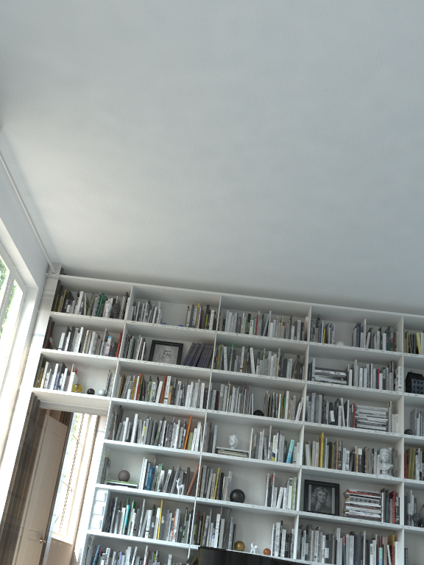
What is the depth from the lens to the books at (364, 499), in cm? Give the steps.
Opposite edges: (344, 499), (380, 501)
Real size parallel to the image plane ≈ 30.1 cm
Size in the image = √((380 − 344)² + (501 − 499)²) = 36 px
Focal length ≈ 650 px
Depth = focal length × real size ÷ size in the image = 650 × 30.1 ÷ 36 = 543.5 cm
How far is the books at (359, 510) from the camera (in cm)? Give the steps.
Opposite edges: (343, 510), (381, 512)
Real size parallel to the image plane ≈ 31.4 cm
Size in the image = √((381 − 343)² + (512 − 510)²) = 38 px
Depth = focal length × real size ÷ size in the image = 650 × 31.4 ÷ 38 = 537.1 cm
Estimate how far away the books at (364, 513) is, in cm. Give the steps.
Opposite edges: (343, 512), (380, 514)
Real size parallel to the image plane ≈ 31.4 cm
Size in the image = √((380 − 343)² + (514 − 512)²) = 37 px
Depth = focal length × real size ÷ size in the image = 650 × 31.4 ÷ 37 = 551.6 cm
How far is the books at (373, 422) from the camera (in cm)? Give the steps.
Opposite edges: (354, 422), (388, 422)
Real size parallel to the image plane ≈ 29.6 cm
Size in the image = 388 − 354 = 34 px
Depth = focal length × real size ÷ size in the image = 650 × 29.6 ÷ 34 = 565.9 cm
